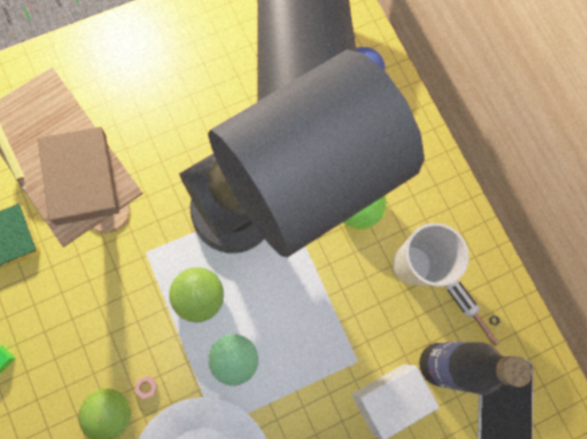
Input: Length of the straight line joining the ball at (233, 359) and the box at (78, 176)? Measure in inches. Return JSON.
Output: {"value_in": 12.9}
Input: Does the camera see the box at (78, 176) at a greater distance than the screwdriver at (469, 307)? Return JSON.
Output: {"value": false}
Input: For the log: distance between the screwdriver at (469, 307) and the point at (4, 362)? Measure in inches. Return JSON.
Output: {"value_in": 24.7}
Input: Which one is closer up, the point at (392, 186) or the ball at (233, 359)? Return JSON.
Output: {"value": "point at (392, 186)"}
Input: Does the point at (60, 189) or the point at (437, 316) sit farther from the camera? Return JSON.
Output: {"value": "point at (437, 316)"}
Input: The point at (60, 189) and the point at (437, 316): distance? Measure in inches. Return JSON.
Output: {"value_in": 21.9}
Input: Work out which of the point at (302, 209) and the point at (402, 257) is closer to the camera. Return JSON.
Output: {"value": "point at (302, 209)"}
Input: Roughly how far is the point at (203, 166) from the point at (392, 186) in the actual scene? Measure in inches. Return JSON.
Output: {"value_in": 13.9}
